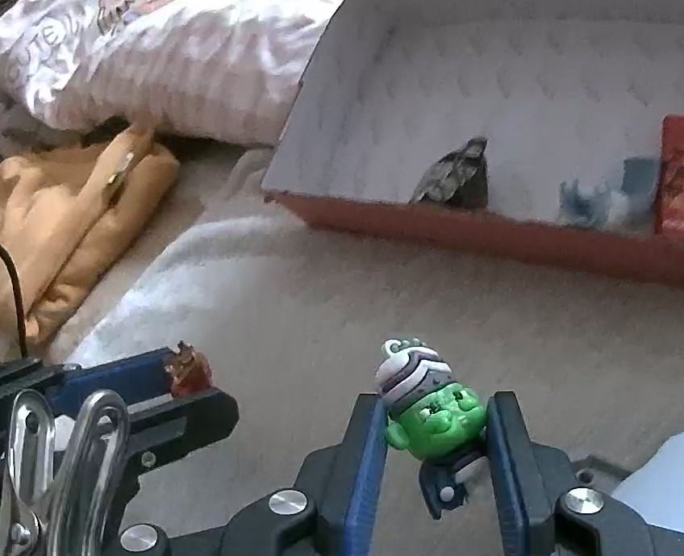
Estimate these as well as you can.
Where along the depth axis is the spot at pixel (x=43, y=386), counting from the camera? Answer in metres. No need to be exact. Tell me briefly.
Close to 0.17 m.
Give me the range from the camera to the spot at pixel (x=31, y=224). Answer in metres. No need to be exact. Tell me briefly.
Close to 0.42 m.
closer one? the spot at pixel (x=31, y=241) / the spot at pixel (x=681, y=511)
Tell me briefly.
The spot at pixel (x=681, y=511), it seems.
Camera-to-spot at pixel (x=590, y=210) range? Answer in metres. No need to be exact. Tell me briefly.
Estimated at 0.17 m.
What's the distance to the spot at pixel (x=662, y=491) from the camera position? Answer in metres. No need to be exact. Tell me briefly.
0.11 m from the camera.
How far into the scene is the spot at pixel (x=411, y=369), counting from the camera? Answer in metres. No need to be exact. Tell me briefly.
Its depth is about 0.12 m.
